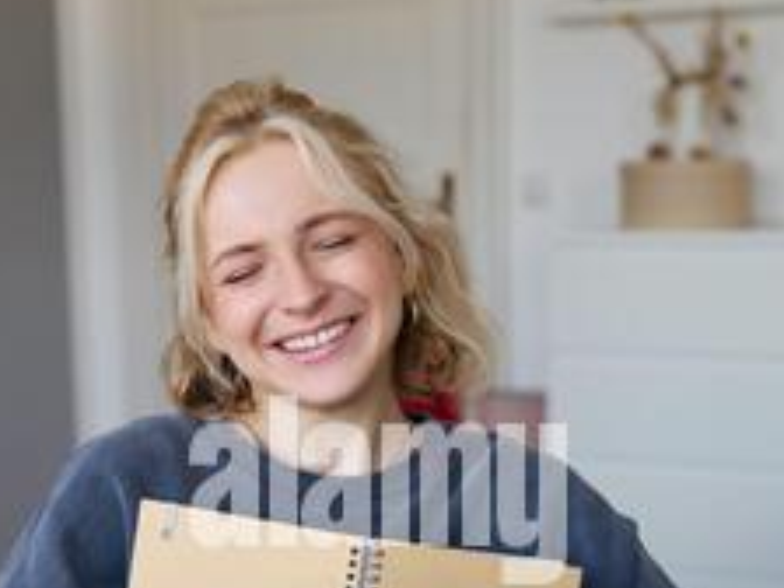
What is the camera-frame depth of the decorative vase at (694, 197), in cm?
359.3
